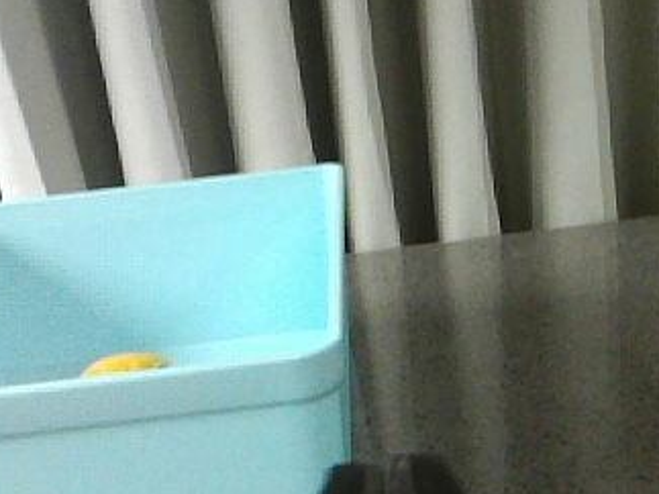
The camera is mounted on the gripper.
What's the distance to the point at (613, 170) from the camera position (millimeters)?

Roughly 762 millimeters.

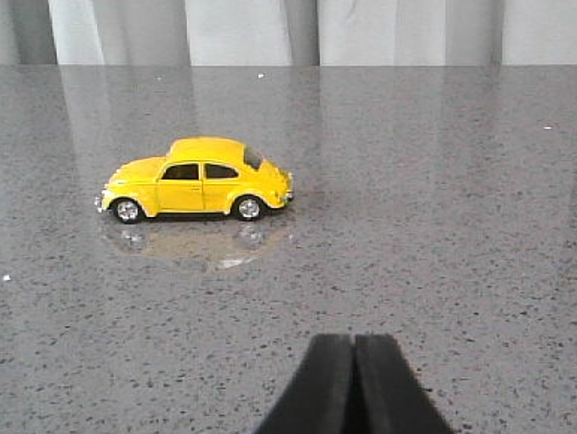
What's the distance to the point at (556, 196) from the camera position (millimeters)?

Roughly 443 millimeters.

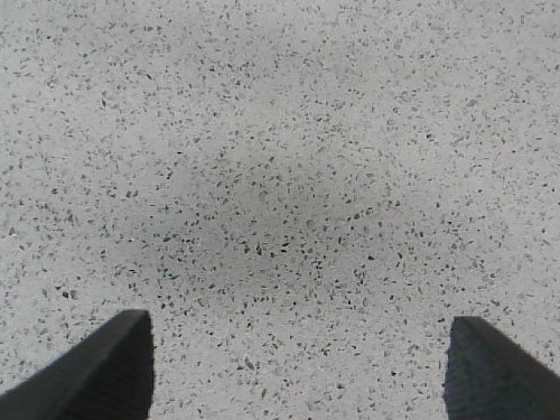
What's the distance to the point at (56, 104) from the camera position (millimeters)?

Roughly 272 millimeters.

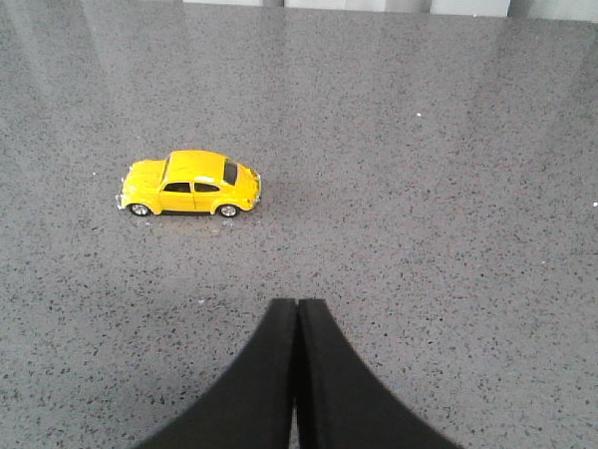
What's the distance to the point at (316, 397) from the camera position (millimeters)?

Roughly 75 millimeters.

